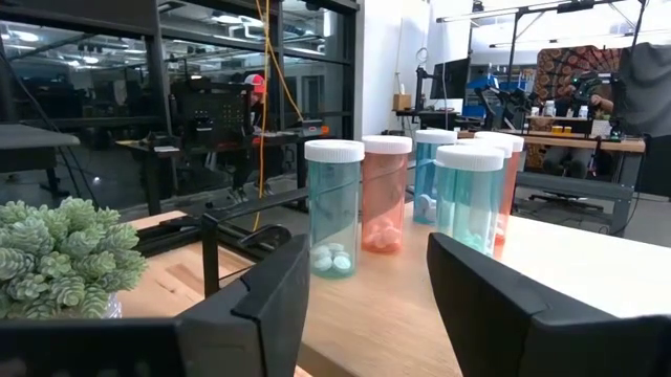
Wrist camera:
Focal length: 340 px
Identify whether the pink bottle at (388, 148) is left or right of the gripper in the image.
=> Right
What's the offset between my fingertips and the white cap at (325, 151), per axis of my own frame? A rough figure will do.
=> 2 centimeters left; 2 centimeters up; 5 centimeters forward
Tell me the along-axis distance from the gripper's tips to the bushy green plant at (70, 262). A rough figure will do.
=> 12 centimeters
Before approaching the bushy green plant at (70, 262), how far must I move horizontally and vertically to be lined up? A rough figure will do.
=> 22 centimeters left; 9 centimeters down
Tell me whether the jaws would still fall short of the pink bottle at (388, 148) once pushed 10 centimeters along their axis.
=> No
